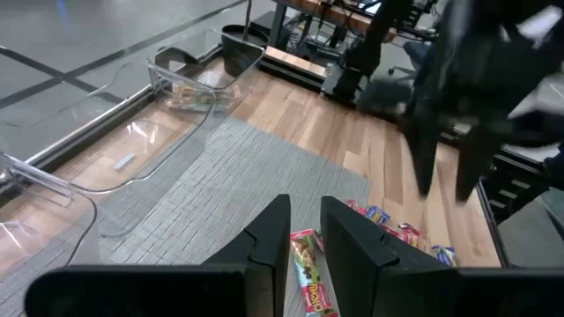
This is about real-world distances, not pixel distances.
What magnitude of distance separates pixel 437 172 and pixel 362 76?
0.986 ft

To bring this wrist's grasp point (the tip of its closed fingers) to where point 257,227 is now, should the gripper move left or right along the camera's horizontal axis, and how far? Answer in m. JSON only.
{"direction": "left", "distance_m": 0.017}

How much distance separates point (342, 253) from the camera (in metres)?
0.080

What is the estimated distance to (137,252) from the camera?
14.09 inches

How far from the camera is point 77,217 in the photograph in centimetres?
37.0

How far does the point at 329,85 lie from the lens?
2.556 feet

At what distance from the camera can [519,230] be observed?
6.048 feet

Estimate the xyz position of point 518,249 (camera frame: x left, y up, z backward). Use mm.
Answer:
(-1425, -538, -1713)

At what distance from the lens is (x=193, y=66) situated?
0.697 metres

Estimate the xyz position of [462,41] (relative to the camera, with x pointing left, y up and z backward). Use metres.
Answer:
(-0.144, 0.097, -0.228)

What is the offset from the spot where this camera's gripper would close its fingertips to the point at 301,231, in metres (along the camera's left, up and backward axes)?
(-0.017, -0.087, -0.324)

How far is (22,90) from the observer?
5.639 ft

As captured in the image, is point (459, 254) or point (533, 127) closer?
point (533, 127)

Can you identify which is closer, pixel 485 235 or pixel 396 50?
pixel 485 235

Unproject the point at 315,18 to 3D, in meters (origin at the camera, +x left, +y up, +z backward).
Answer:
(-0.192, 0.863, -1.712)

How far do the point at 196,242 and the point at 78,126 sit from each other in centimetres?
29.2

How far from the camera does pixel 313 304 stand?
0.352m

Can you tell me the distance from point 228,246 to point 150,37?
3.000m

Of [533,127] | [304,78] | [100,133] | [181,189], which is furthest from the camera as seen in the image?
[304,78]

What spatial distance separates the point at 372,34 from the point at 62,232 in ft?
2.216

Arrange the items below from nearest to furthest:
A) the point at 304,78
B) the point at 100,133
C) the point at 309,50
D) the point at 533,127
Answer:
the point at 533,127, the point at 100,133, the point at 304,78, the point at 309,50

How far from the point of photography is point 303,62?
885 mm

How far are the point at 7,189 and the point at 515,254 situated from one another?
224.0 centimetres

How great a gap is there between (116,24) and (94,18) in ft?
0.610

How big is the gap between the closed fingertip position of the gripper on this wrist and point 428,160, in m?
0.204

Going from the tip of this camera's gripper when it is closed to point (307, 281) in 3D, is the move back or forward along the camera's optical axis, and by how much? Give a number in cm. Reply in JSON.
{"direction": "forward", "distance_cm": 25.9}
